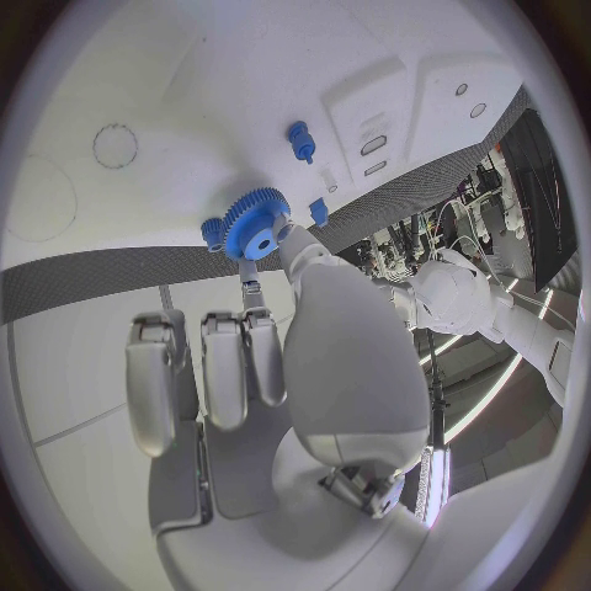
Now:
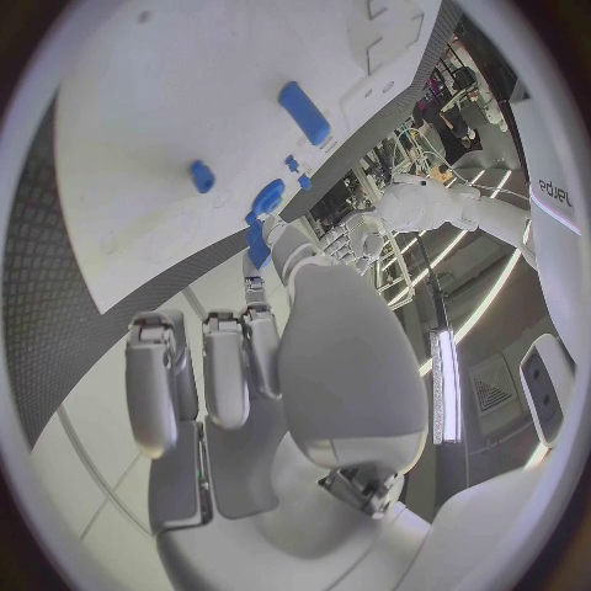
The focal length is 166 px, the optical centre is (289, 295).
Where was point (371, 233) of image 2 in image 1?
[400, 327]
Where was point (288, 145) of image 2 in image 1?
[305, 82]
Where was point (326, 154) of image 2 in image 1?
[365, 180]
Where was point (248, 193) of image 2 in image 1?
[198, 167]
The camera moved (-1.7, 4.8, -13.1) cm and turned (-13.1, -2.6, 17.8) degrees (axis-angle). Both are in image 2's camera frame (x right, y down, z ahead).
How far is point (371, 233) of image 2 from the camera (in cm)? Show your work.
Match in image 1: (400, 327)
Lens distortion: too large to triangulate
Depth by eye ≈ 31.3 cm
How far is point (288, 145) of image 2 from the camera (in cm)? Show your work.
Match in image 1: (305, 82)
Lens distortion: too large to triangulate
Depth by eye ≈ 16.7 cm
